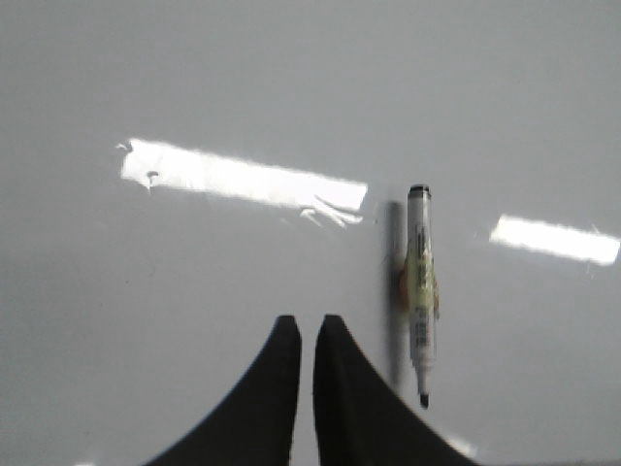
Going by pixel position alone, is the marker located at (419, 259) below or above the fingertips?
In the image, the marker located at (419, 259) is above the fingertips.
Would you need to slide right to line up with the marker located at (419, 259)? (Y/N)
Y
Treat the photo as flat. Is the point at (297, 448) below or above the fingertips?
The point at (297, 448) appears below the fingertips in the photo.
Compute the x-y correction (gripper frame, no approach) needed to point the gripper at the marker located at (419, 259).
It's 7 centimeters right and 6 centimeters down.
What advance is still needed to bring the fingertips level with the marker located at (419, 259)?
Around 16 centimeters forward.
